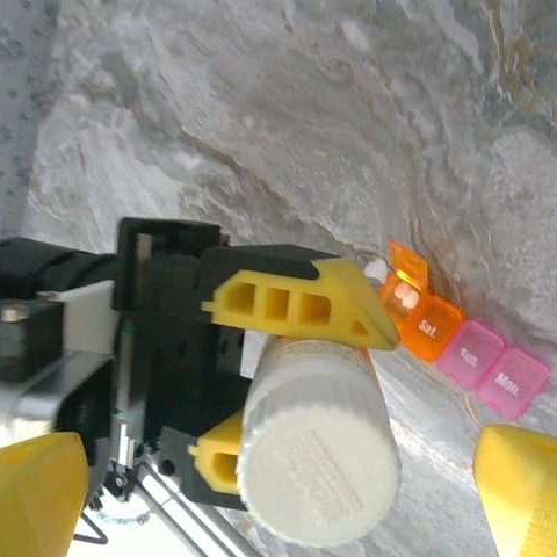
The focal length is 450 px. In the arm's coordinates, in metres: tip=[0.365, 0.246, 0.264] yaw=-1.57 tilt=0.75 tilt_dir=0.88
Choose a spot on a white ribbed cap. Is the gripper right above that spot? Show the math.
White ribbed cap: at (318, 463)
Going straight down, the gripper lands at: (320, 429)
Error right in the image ≈ -0.002 m
Error up in the image ≈ -0.010 m
Image right, in the arm's axes = (cos(yaw), sin(yaw)) = (cos(-1.57), sin(-1.57)) = (0.001, -1.000)
Image up, in the arm's axes = (-sin(yaw), cos(yaw)) = (1.000, 0.001)
Move = error right * image right + error up * image up = -0.002 * (0.001, -1.000) + (-0.010) * (1.000, 0.001) = (-0.010, 0.002) m
Goal = tip + move = (0.365, 0.246) + (-0.010, 0.002) = (0.355, 0.248) m
Distance to move = sqrt((-0.010)^2 + 0.002^2) = 0.010 m
Lined up (within 0.02 m)? 0.010 < 0.02, so yes
